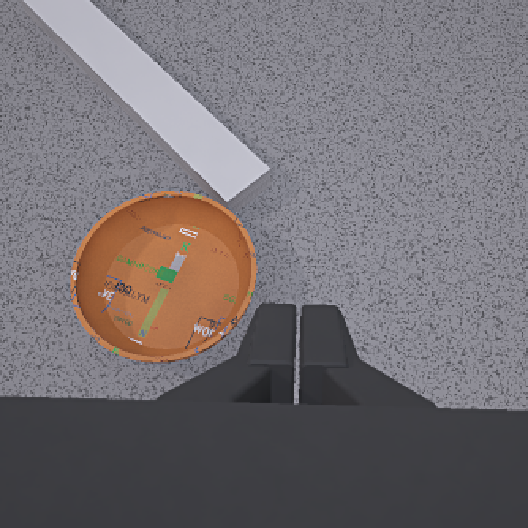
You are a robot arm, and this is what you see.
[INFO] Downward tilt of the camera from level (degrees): 67°
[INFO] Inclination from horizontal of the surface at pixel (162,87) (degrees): 0°
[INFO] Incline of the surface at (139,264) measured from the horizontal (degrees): 0°
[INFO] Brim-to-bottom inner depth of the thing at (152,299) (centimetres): 1.7 centimeters
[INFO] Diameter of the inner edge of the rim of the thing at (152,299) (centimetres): 7.9 centimeters
